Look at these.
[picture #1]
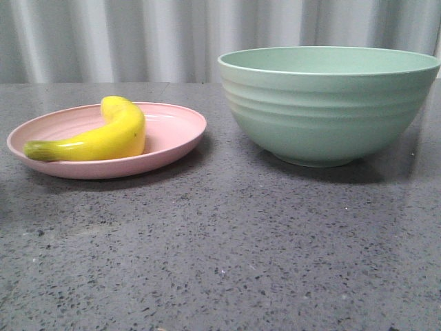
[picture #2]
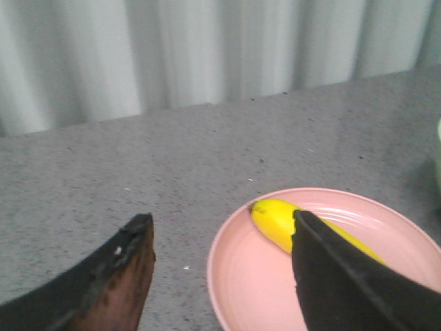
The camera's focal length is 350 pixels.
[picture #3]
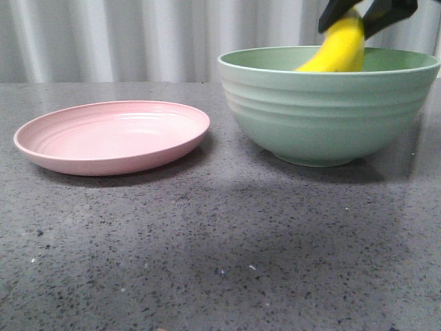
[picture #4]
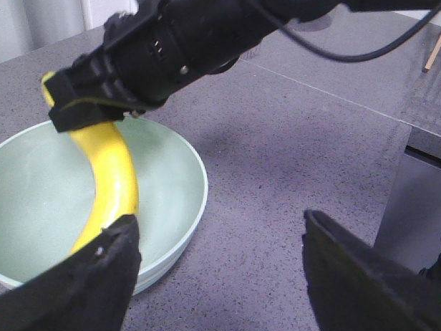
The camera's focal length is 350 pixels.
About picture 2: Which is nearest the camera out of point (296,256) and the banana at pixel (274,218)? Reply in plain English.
Point (296,256).
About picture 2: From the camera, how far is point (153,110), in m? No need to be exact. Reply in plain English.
The depth is 0.62 m.
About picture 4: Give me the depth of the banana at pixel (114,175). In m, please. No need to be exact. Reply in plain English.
Maybe 0.30 m.
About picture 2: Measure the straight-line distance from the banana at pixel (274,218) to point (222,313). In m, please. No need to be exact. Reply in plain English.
Roughly 0.10 m in a straight line.
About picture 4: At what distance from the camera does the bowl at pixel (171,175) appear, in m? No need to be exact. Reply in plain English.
It's about 0.37 m away.
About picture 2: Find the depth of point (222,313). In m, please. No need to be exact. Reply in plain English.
Its depth is about 0.27 m.
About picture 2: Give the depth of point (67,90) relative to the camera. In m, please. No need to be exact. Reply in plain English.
0.59 m, roughly.
